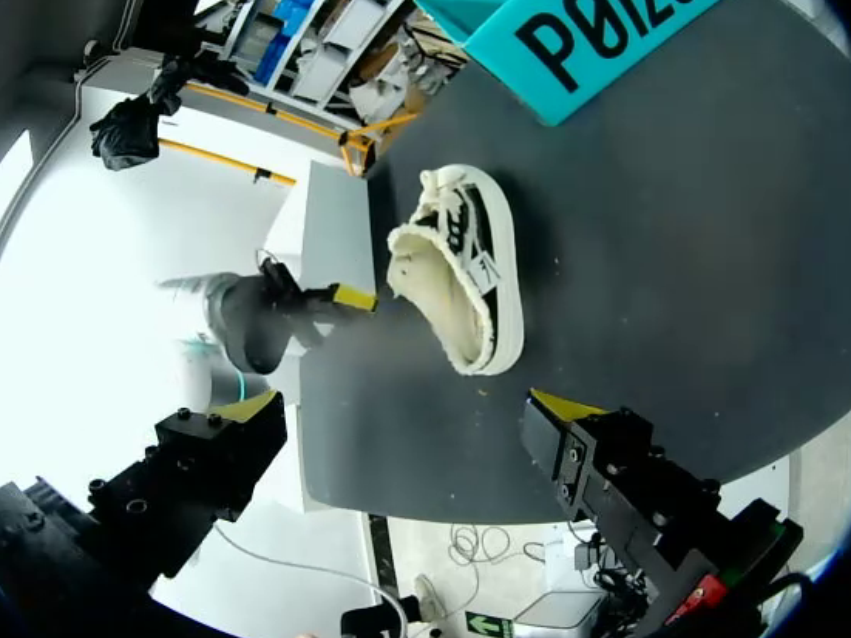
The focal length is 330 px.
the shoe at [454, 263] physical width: 0.14 metres.
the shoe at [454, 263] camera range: 0.29 metres.
